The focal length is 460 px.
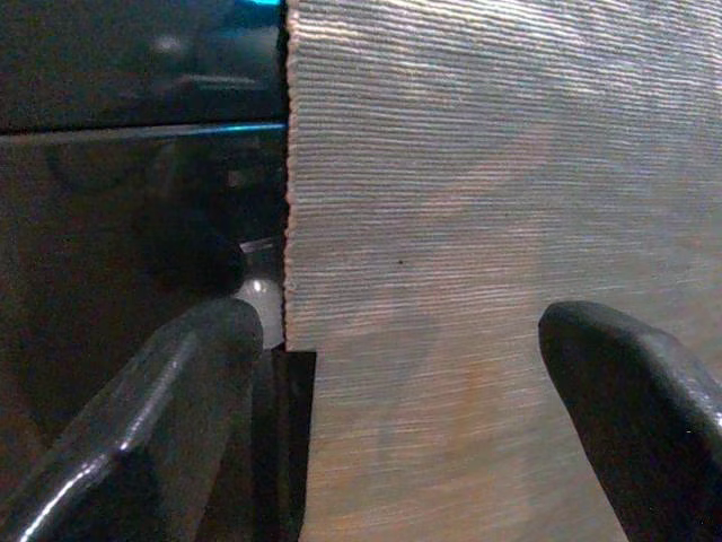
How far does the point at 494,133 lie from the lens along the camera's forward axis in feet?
0.436

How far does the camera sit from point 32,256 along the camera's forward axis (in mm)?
106

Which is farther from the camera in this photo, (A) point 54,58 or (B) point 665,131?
(B) point 665,131

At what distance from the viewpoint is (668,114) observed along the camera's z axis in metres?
0.161

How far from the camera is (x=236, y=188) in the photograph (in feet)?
0.371

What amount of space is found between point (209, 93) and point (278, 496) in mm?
128

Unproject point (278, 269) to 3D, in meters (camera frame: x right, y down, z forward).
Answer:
(-0.024, -0.001, 0.125)

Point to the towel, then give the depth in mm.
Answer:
(474,226), 143 mm

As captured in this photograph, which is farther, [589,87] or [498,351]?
[498,351]

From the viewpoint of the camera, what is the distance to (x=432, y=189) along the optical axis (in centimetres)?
13.2

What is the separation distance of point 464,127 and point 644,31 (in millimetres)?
71

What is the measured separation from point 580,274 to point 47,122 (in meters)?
0.170

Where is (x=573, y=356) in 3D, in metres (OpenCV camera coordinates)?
(0.040, 0.016, 0.090)

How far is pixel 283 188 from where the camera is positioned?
0.116m

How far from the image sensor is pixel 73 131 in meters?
0.100

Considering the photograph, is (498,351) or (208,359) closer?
(208,359)

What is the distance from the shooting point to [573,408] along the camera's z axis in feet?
0.297

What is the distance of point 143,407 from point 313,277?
0.239ft
